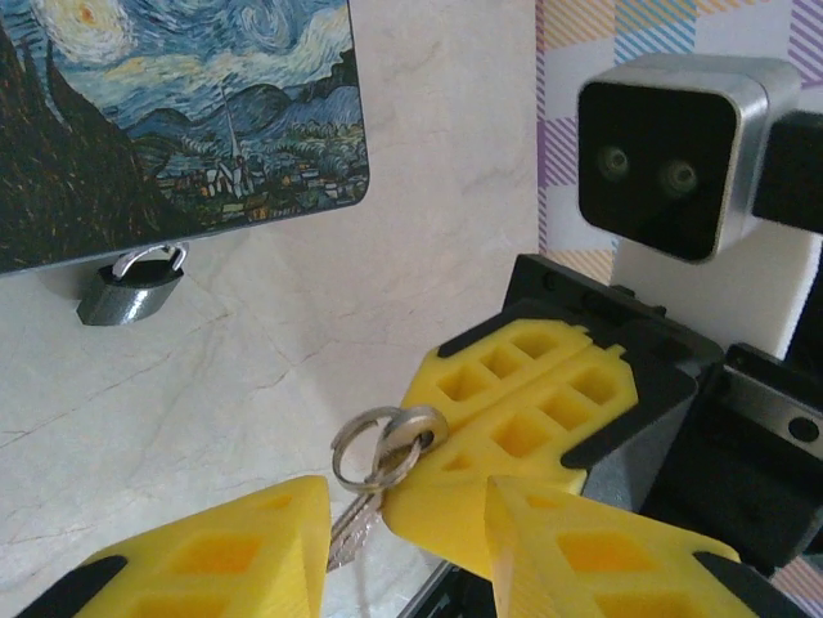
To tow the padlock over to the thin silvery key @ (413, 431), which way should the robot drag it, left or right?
Right.
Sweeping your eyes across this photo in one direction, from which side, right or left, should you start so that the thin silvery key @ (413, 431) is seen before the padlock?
Right.
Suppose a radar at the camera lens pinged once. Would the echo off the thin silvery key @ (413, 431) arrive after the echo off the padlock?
No.
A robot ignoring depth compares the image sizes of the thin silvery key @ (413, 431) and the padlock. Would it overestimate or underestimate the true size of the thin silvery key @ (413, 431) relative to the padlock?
Overestimate.
